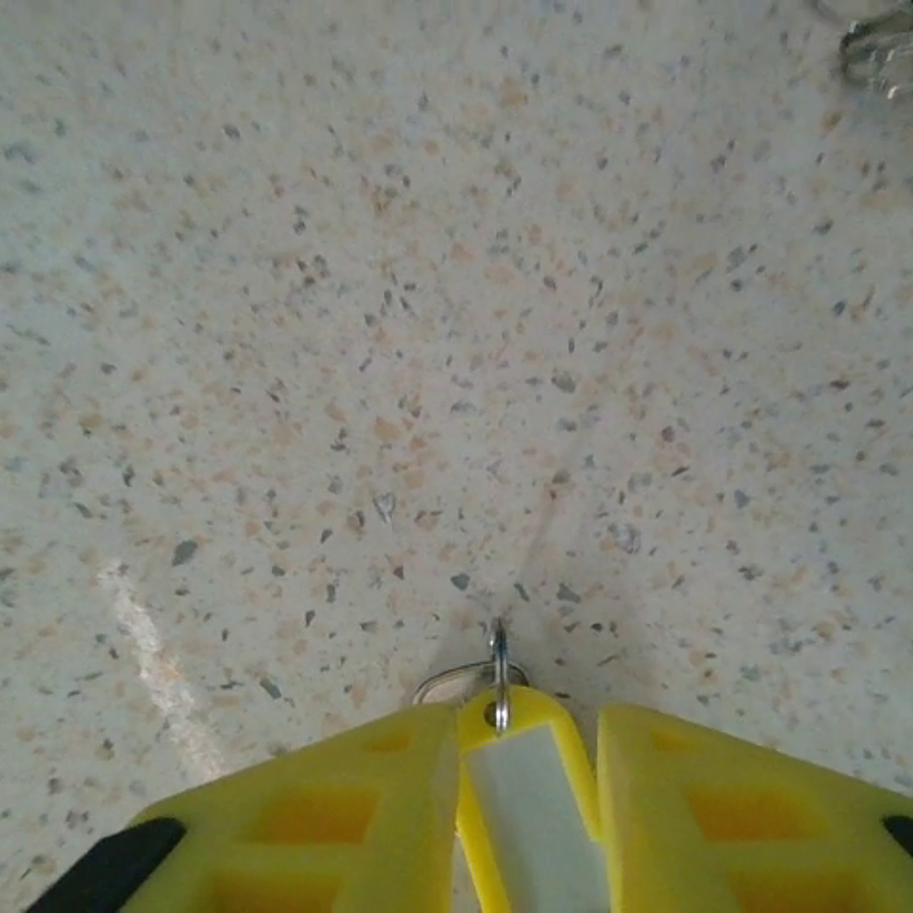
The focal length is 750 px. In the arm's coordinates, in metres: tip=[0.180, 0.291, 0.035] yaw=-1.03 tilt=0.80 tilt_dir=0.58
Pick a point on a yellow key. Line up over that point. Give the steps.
Yellow key: at (518, 809)
Where the gripper would land: (532, 738)
Gap right in the picture ≈ -0.002 m
Gap up in the picture ≈ -0.011 m
Picture right, in the arm's axes = (cos(yaw), sin(yaw)) = (cos(-1.03), sin(-1.03)) = (0.515, -0.857)
Picture up, in the arm's axes = (-sin(yaw), cos(yaw)) = (0.857, 0.515)
Move = gap right × picture right + gap up × picture up = -0.002 × (0.515, -0.857) + (-0.011) × (0.857, 0.515) = (-0.010, -0.004) m
New position = tip + move = (0.180, 0.291) + (-0.010, -0.004) = (0.170, 0.287) m
Distance to move = √((-0.010)² + (-0.004)²) = 0.011 m
Lined up already (within 0.02 m)? 0.011 < 0.02, so yes
